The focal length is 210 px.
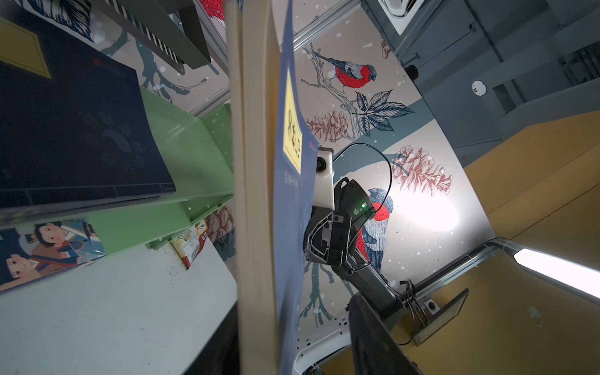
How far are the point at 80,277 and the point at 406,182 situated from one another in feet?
2.998

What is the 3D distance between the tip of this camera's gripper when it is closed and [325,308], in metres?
0.881

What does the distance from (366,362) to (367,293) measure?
1.409 feet

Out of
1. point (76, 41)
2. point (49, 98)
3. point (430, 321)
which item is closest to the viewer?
point (49, 98)

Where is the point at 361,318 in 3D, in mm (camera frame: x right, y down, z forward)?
(23, 47, 78)

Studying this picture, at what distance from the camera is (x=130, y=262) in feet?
1.535

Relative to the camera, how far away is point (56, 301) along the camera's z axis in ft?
1.082

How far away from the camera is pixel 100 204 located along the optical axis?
15.9 centimetres

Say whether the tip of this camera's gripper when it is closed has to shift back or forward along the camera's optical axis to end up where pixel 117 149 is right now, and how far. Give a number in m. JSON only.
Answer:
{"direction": "forward", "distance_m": 0.082}

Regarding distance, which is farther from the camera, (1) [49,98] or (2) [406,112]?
(2) [406,112]

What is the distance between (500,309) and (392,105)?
93.1 centimetres

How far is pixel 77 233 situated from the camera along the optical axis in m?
0.262

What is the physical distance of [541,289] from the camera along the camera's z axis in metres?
0.884

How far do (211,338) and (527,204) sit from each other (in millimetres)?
1328

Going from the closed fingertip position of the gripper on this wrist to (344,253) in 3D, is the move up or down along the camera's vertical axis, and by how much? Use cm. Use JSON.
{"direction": "down", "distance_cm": 3.9}

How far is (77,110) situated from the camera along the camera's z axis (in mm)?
156

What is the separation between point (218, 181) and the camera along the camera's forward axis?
1.377ft

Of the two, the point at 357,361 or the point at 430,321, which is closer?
the point at 357,361

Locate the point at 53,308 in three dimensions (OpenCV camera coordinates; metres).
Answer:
(-0.375, 0.181, 0.323)

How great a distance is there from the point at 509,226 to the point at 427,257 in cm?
42.3

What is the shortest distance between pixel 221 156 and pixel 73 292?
34.2 cm

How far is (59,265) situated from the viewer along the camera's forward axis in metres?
0.230

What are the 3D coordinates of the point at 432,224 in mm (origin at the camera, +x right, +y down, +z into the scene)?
(513, 150, 813)

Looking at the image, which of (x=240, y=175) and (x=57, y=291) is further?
(x=57, y=291)

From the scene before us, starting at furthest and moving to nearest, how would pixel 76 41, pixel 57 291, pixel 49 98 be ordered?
1. pixel 57 291
2. pixel 76 41
3. pixel 49 98

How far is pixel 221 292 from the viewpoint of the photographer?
0.684 metres

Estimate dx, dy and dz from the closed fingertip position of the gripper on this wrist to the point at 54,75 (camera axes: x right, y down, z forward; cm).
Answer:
(-17.3, -12.2, 5.5)
